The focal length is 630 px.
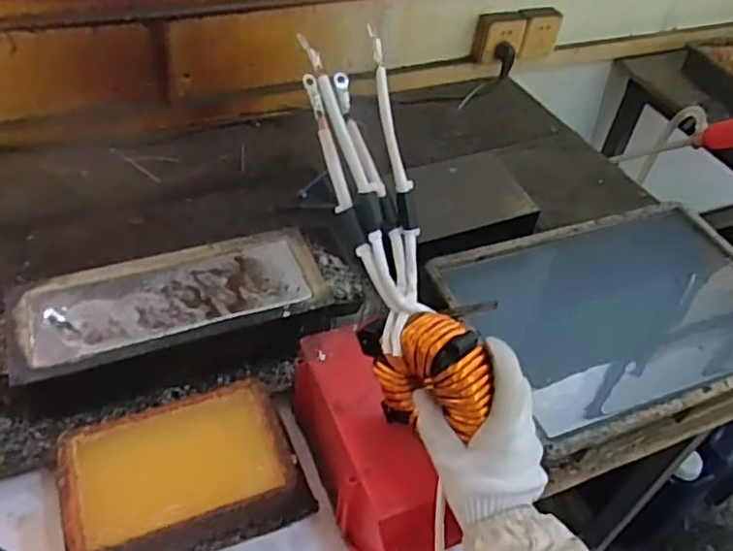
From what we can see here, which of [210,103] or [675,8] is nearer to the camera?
[210,103]

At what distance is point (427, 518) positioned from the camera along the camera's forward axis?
0.53m

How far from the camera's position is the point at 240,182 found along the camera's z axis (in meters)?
1.00

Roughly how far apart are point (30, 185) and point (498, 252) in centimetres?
71.3

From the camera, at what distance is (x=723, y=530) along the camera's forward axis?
1470 millimetres

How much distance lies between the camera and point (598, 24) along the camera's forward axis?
1.35 meters

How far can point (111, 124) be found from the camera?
1.06m

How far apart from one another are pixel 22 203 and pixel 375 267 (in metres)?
0.70

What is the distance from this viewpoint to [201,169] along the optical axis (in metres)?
1.03

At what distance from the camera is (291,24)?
1.10 metres

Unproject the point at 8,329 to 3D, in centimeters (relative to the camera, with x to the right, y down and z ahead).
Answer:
(-37.7, 5.7, 66.6)

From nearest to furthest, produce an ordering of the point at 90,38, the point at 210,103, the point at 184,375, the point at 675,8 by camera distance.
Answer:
the point at 184,375, the point at 90,38, the point at 210,103, the point at 675,8

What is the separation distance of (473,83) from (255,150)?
491mm

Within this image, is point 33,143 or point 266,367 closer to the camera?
point 266,367

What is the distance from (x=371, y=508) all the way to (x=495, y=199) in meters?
0.51

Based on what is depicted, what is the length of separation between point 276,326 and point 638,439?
45.5 centimetres

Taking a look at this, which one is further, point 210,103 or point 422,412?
point 210,103

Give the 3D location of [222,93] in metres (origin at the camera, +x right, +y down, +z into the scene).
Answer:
(-0.260, -0.328, 1.145)

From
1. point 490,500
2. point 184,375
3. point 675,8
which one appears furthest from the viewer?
point 675,8

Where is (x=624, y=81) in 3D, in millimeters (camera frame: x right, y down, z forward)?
(608, -455, 1491)

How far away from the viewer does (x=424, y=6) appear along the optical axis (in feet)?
3.86

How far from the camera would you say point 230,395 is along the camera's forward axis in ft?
2.15

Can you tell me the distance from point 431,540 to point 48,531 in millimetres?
366
